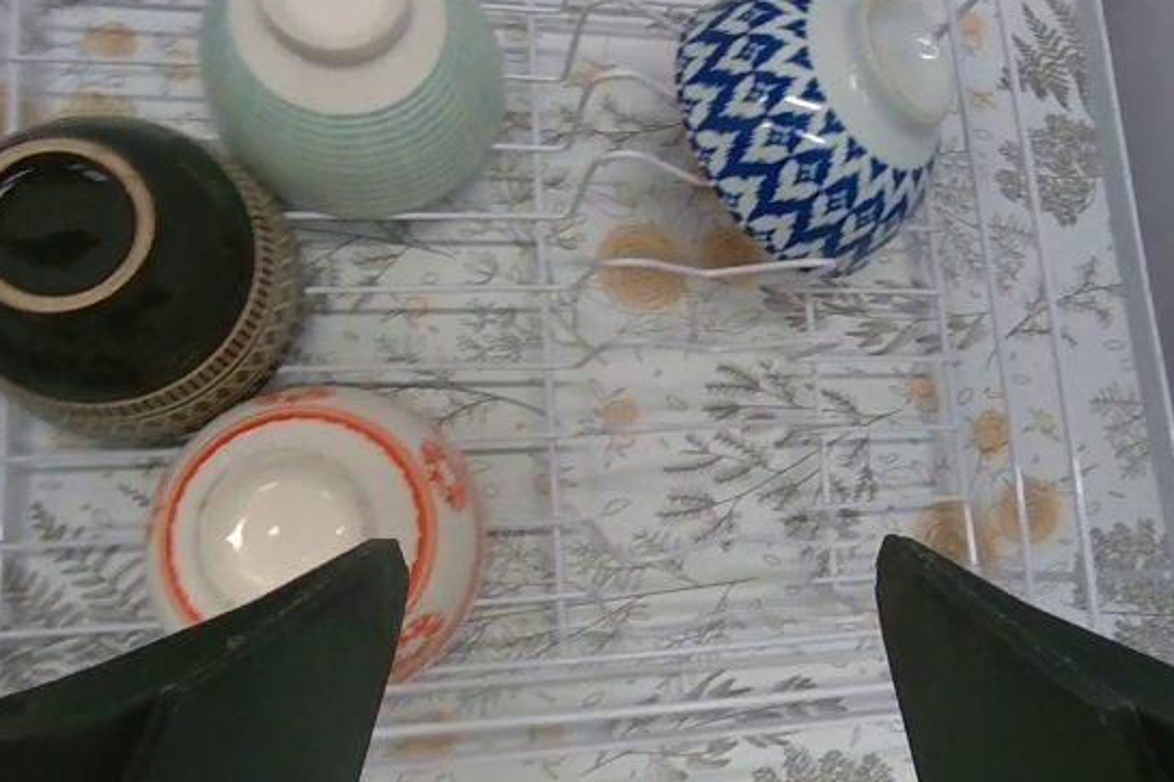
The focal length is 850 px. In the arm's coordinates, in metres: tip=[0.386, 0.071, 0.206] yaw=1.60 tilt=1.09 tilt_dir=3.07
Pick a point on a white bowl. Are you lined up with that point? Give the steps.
White bowl: at (304, 472)
Spot straight below the gripper: (560, 598)
Offset right in the picture ≈ -0.081 m
Offset up in the picture ≈ 0.032 m
Picture right, in the arm's axes = (cos(yaw), sin(yaw)) = (cos(1.60), sin(1.60)) = (-0.029, 1.000)
Picture up, in the arm's axes = (-sin(yaw), cos(yaw)) = (-1.000, -0.029)
Move = offset right × picture right + offset up × picture up = -0.081 × (-0.029, 1.000) + 0.032 × (-1.000, -0.029) = (-0.030, -0.082) m
Target = tip + move = (0.386, 0.071) + (-0.030, -0.082) = (0.356, -0.011) m
Length of the move = √((-0.030)² + (-0.082)²) = 0.087 m
Lined up (within 0.02 m)? 0.087 ≥ 0.02, so no
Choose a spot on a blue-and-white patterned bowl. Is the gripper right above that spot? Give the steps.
Blue-and-white patterned bowl: at (815, 82)
Spot straight below the gripper: (560, 598)
Offset right in the picture ≈ 0.072 m
Offset up in the picture ≈ 0.161 m
Picture right, in the arm's axes = (cos(yaw), sin(yaw)) = (cos(1.60), sin(1.60)) = (-0.029, 1.000)
Picture up, in the arm's axes = (-sin(yaw), cos(yaw)) = (-1.000, -0.029)
Move = offset right × picture right + offset up × picture up = 0.072 × (-0.029, 1.000) + 0.161 × (-1.000, -0.029) = (-0.163, 0.067) m
Target = tip + move = (0.386, 0.071) + (-0.163, 0.067) = (0.223, 0.138) m
Length of the move = √((-0.163)² + 0.067²) = 0.176 m
Lined up (within 0.02 m)? 0.176 ≥ 0.02, so no
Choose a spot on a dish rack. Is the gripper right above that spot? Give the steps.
Dish rack: at (696, 438)
Spot straight below the gripper: (560, 598)
Offset right in the picture ≈ 0.056 m
Offset up in the picture ≈ 0.066 m
Picture right, in the arm's axes = (cos(yaw), sin(yaw)) = (cos(1.60), sin(1.60)) = (-0.029, 1.000)
Picture up, in the arm's axes = (-sin(yaw), cos(yaw)) = (-1.000, -0.029)
Move = offset right × picture right + offset up × picture up = 0.056 × (-0.029, 1.000) + 0.066 × (-1.000, -0.029) = (-0.068, 0.054) m
Target = tip + move = (0.386, 0.071) + (-0.068, 0.054) = (0.318, 0.125) m
Length of the move = √((-0.068)² + 0.054²) = 0.087 m
Lined up (within 0.02 m)? 0.087 ≥ 0.02, so no
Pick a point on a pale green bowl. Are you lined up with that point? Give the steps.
Pale green bowl: at (399, 158)
Spot straight below the gripper: (560, 598)
Offset right in the picture ≈ -0.064 m
Offset up in the picture ≈ 0.149 m
Picture right, in the arm's axes = (cos(yaw), sin(yaw)) = (cos(1.60), sin(1.60)) = (-0.029, 1.000)
Picture up, in the arm's axes = (-sin(yaw), cos(yaw)) = (-1.000, -0.029)
Move = offset right × picture right + offset up × picture up = -0.064 × (-0.029, 1.000) + 0.149 × (-1.000, -0.029) = (-0.147, -0.068) m
Target = tip + move = (0.386, 0.071) + (-0.147, -0.068) = (0.239, 0.003) m
Length of the move = √((-0.147)² + (-0.068)²) = 0.162 m
Lined up (within 0.02 m)? 0.162 ≥ 0.02, so no
